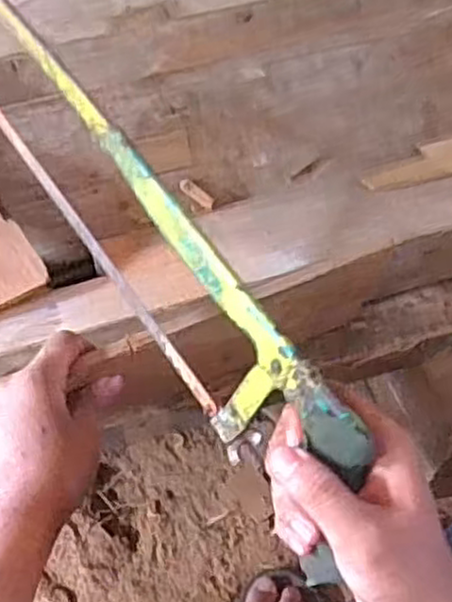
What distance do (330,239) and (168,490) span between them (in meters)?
0.370

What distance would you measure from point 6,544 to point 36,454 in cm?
5.6

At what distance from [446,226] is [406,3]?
269mm

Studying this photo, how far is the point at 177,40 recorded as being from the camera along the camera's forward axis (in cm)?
69.5

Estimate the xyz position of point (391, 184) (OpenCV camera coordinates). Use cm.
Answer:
(15.2, -10.5, 69.0)

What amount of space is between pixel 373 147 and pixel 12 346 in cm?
41.5

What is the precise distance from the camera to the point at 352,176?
707 mm

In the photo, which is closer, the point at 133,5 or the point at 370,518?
the point at 370,518

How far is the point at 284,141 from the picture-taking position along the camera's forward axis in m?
0.699

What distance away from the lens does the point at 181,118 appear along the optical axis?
656 mm

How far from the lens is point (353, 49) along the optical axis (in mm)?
702

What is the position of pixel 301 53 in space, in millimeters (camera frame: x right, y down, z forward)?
(67, -222, 685)

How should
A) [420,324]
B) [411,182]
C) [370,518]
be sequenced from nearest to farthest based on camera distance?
[370,518] < [420,324] < [411,182]

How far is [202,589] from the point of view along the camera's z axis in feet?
2.479

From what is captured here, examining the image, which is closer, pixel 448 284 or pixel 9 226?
pixel 9 226

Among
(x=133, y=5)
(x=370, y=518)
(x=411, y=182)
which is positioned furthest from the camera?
(x=133, y=5)

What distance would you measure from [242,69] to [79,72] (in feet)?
0.478

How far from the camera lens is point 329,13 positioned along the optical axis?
2.418 feet

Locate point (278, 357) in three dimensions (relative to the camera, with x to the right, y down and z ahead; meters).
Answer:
(0.026, 0.028, 0.352)

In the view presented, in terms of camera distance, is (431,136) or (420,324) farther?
(431,136)

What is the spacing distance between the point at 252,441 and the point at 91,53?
42.7 centimetres

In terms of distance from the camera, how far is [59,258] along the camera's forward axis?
0.653 metres

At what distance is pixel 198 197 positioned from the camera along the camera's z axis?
26.20 inches
